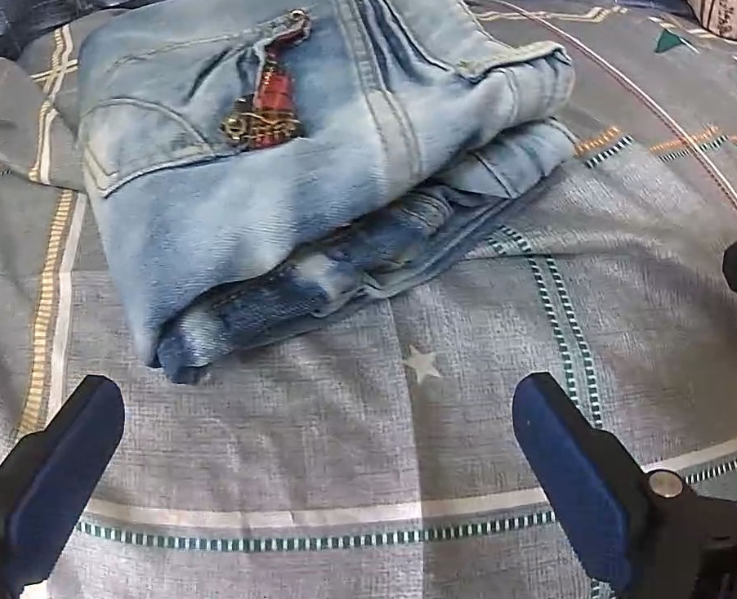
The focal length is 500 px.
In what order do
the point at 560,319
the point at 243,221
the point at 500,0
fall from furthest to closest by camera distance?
the point at 500,0 → the point at 560,319 → the point at 243,221

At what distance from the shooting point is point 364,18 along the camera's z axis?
0.227 m

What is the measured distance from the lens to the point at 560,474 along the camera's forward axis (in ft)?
0.296

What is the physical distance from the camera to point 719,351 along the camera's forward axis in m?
0.209

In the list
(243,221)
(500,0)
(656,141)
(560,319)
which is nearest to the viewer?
(243,221)

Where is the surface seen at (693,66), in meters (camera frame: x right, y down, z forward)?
(0.321, -0.209, 0.373)

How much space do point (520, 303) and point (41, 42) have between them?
42.6 centimetres

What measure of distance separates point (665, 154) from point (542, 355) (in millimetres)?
200

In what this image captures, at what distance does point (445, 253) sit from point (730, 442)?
0.549ft

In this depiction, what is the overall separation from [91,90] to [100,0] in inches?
8.55

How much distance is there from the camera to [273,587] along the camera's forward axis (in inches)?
6.10

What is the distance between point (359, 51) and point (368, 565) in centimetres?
21.7

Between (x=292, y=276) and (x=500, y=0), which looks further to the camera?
(x=500, y=0)

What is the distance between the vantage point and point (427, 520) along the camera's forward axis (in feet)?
0.564

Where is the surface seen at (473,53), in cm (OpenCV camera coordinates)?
(5.2, -11.5, 21.6)

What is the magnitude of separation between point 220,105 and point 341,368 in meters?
0.115

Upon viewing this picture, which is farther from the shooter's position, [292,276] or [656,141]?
[656,141]

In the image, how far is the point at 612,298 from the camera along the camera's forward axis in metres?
0.222

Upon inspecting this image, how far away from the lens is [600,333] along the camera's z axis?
0.697 ft

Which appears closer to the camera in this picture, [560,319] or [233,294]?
[233,294]

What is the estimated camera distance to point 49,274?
0.211m

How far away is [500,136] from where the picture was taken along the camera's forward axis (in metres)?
0.194

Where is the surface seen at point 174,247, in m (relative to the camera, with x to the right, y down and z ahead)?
(-0.064, -0.017, 0.157)
